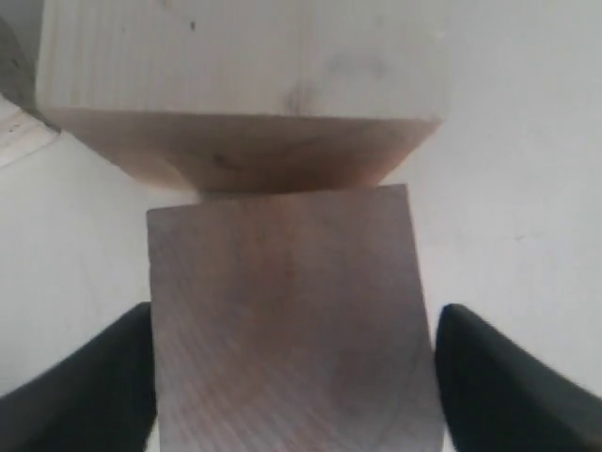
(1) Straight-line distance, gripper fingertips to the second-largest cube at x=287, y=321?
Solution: 0.024 meters
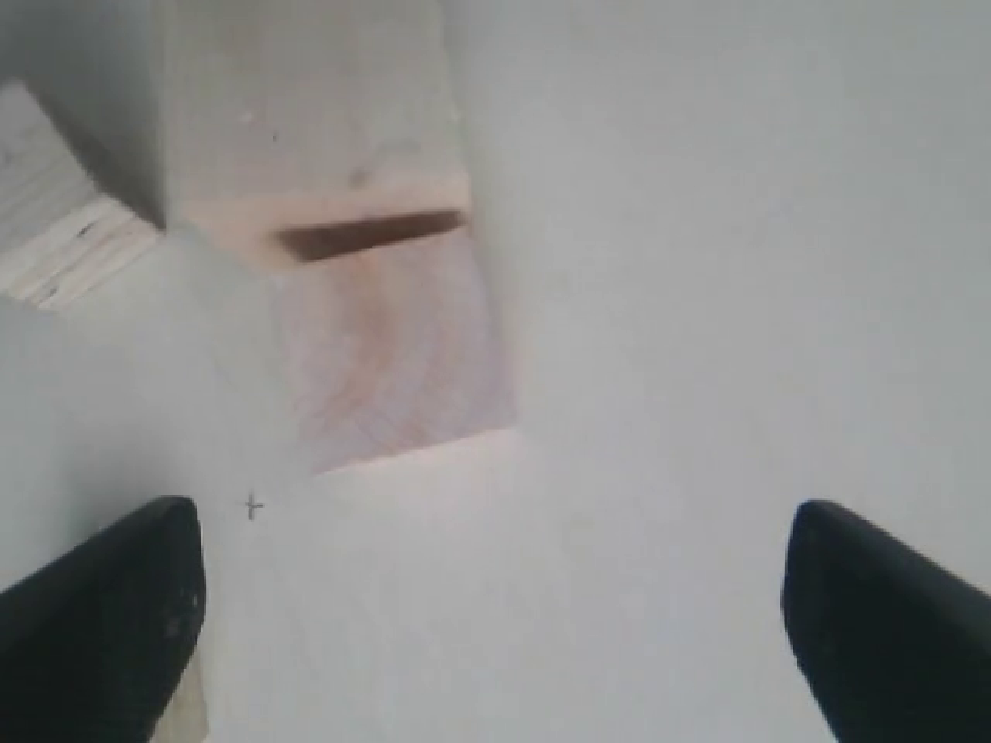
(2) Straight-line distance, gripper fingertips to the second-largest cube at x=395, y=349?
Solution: 0.108 meters
